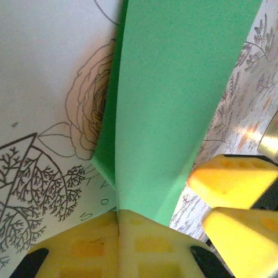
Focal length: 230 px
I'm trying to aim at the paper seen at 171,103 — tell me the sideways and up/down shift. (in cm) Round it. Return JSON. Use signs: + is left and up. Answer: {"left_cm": -2, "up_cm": 4}
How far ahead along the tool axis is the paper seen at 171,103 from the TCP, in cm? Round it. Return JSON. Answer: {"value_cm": 3}
